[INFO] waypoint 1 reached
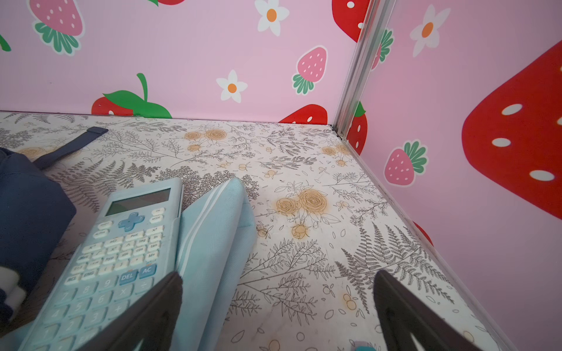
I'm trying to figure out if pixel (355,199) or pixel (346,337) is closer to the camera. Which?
pixel (346,337)
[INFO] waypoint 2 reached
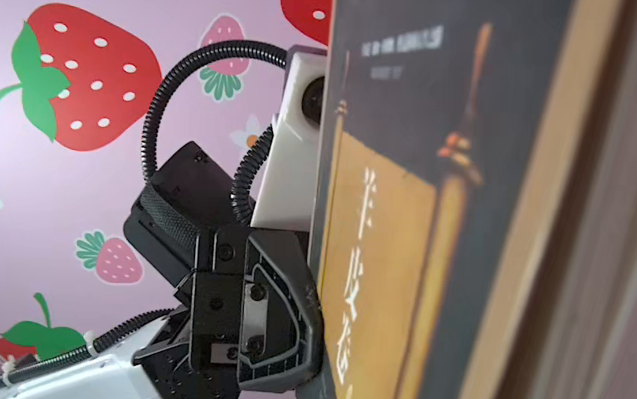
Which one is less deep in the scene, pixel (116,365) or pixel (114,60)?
pixel (116,365)
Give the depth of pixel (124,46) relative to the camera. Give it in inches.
26.9
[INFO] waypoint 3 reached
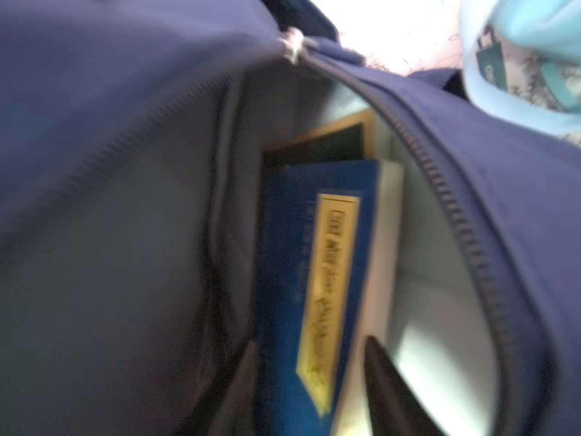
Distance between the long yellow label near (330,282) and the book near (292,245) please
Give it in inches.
1.4
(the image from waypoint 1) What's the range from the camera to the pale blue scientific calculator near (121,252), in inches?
6.3
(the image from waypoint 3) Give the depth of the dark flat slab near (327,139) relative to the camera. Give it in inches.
5.2
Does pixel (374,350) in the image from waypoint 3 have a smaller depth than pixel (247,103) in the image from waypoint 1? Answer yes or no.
Yes.
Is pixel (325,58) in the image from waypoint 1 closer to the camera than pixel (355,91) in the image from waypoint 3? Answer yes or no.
No.
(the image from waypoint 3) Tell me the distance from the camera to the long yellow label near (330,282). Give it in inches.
4.3
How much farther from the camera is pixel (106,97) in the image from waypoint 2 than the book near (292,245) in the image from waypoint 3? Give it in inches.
21.7
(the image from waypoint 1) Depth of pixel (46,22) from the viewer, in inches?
12.5
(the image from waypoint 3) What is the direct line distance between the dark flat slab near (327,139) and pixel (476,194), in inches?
3.3
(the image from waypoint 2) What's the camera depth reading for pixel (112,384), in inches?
13.4
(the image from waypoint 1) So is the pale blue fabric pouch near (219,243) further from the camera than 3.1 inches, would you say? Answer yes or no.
Yes.
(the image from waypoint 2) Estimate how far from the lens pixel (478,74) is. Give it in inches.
2.6
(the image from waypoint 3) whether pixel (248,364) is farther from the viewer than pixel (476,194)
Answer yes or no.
Yes.
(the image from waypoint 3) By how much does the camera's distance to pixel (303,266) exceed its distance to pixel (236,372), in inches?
2.0
